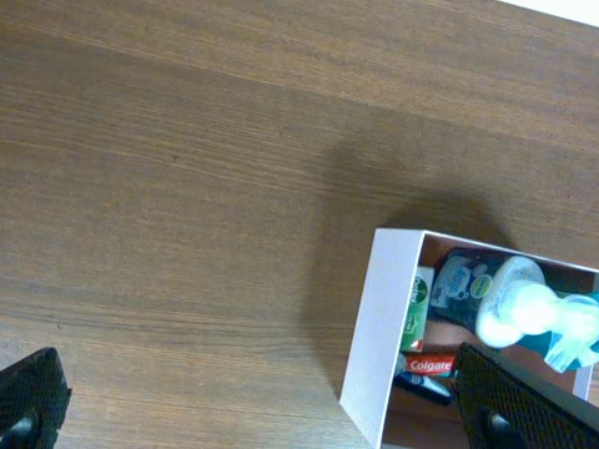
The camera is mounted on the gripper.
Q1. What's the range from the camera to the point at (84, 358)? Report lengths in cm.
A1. The camera is 37.0 cm from the point at (84, 358).

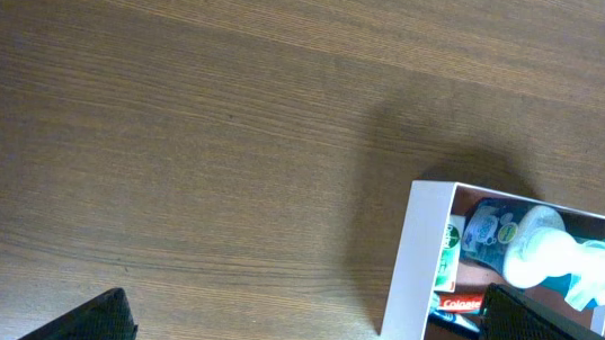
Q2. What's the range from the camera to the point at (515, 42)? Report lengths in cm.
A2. The camera is 44.5 cm from the point at (515, 42).

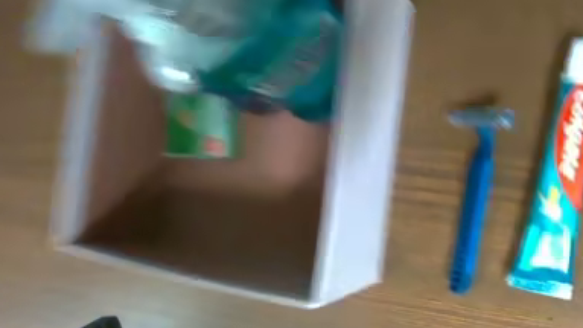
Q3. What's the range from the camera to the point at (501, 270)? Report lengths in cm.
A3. The camera is 29.2 cm from the point at (501, 270).

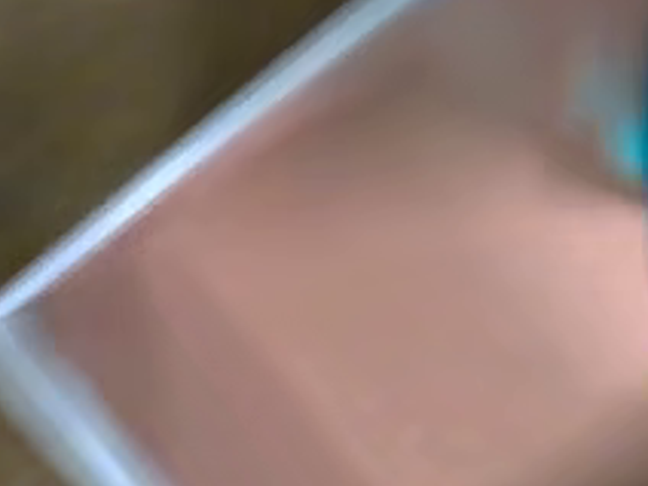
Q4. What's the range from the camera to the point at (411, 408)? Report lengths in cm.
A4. The camera is 28.3 cm from the point at (411, 408).

